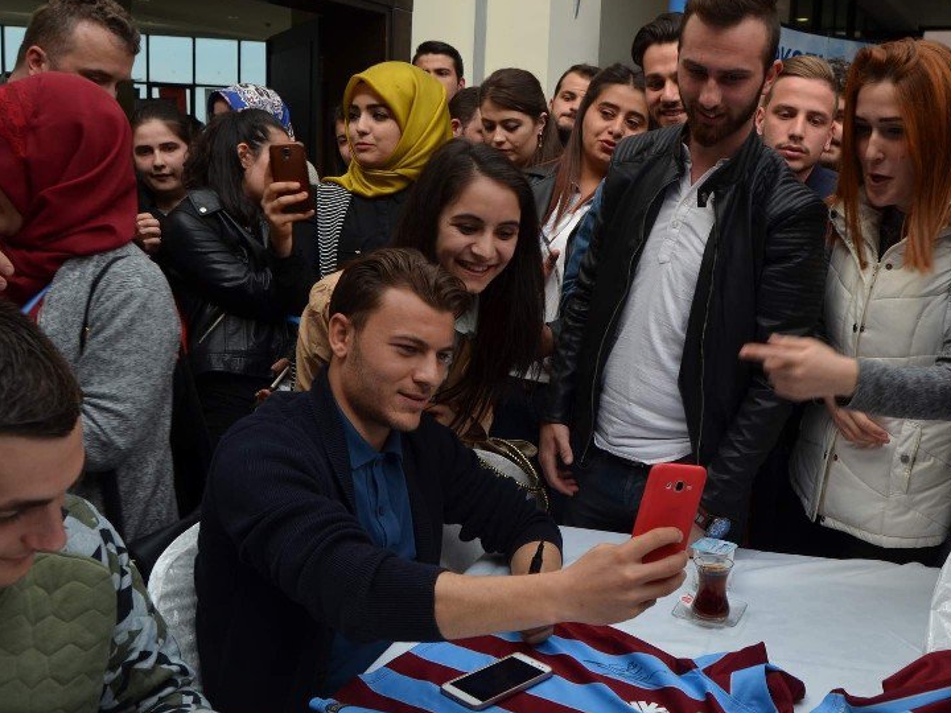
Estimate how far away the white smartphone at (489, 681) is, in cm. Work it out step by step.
Opposite edges: (454, 701), (542, 662)
True size across the view ≈ 13.8 cm
Size in the image = sqrt((542 - 454)^2 + (701 - 662)^2) = 96 px
Focal length ≈ 1020 px
Distance from the camera = focal length * true size / size in the image = 1020 * 13.8 / 96 = 146.6 cm
